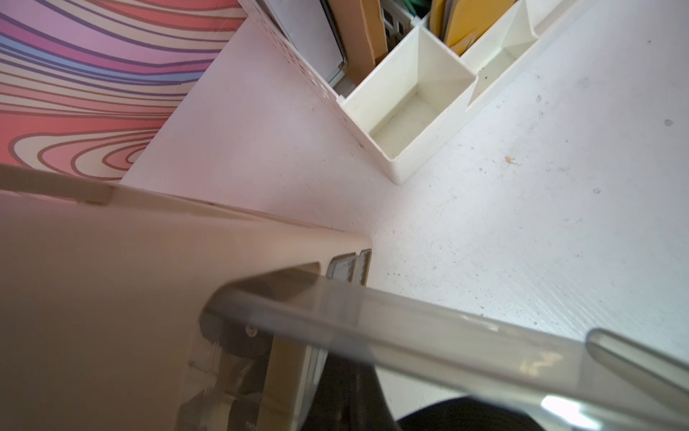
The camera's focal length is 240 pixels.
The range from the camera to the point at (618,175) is 220 millimeters.
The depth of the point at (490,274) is 238 millimeters.
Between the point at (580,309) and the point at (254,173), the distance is 370 millimeters.
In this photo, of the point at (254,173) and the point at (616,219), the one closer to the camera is the point at (616,219).
